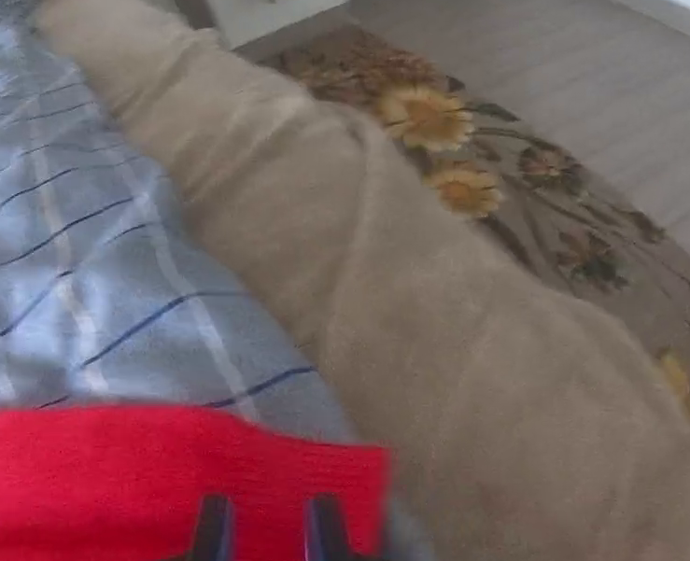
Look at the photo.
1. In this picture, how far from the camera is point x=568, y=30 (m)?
Roughly 1.445 m.
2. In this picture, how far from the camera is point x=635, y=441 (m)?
Roughly 0.199 m.
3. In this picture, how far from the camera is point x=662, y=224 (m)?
Roughly 0.920 m.
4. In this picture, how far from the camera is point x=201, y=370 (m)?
Roughly 0.206 m.
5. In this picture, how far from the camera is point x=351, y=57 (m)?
Roughly 1.498 m.
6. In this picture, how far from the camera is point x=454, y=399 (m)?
Roughly 0.217 m.
